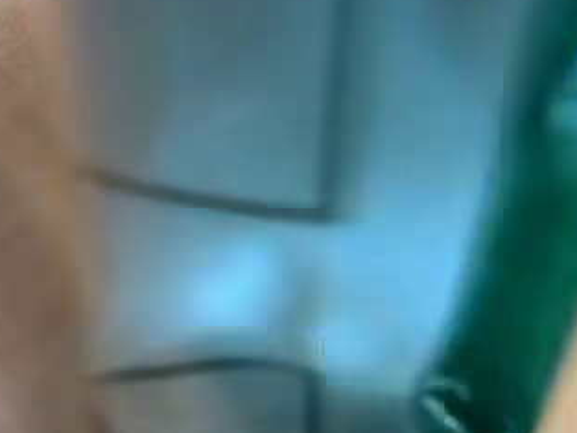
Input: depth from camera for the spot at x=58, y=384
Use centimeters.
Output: 18.1 centimeters
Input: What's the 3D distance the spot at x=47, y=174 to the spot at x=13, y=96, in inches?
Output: 0.9 inches
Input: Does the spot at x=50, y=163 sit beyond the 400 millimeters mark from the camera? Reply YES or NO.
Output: NO
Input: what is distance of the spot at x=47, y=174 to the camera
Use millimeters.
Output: 183 millimeters
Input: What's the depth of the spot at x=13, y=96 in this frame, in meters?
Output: 0.178 meters
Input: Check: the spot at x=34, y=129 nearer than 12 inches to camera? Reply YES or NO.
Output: YES
